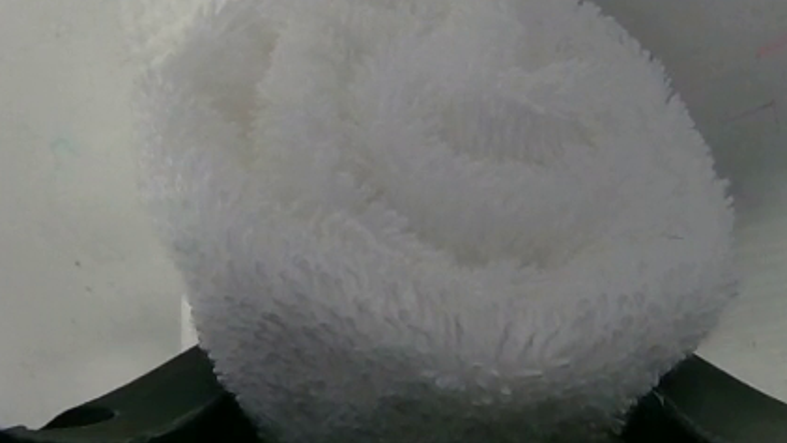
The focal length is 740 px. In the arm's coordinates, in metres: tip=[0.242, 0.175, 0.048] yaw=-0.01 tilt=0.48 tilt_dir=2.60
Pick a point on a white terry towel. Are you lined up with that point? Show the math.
White terry towel: at (404, 288)
Going straight down, the gripper lands at: (514, 175)
Error right in the picture ≈ 0.017 m (measured parallel to the ground, though from here the point appears left of the landing spot)
Error up in the picture ≈ 0.045 m (measured parallel to the ground, though from here the point appears below the landing spot)
Picture right, in the arm's axes = (cos(yaw), sin(yaw)) = (cos(-0.01), sin(-0.01)) = (1.000, -0.010)
Picture up, in the arm's axes = (-sin(yaw), cos(yaw)) = (0.010, 1.000)
Move = error right × picture right + error up × picture up = 0.017 × (1.000, -0.010) + 0.045 × (0.010, 1.000) = (0.017, 0.045) m
New position = tip + move = (0.242, 0.175) + (0.017, 0.045) = (0.259, 0.220) m
Distance to move = √(0.017² + 0.045²) = 0.048 m
Lined up (within 0.02 m)? 0.048 ≥ 0.02, so no
